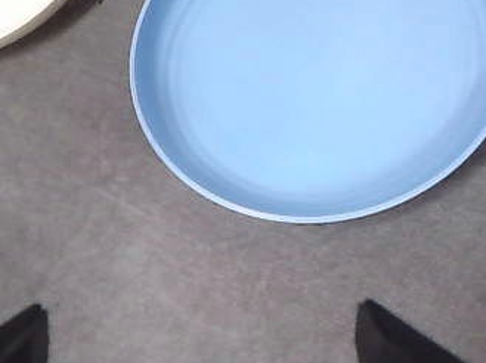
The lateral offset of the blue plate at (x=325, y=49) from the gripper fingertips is 6.9 centimetres to the right.
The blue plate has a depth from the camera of 36.9 centimetres.
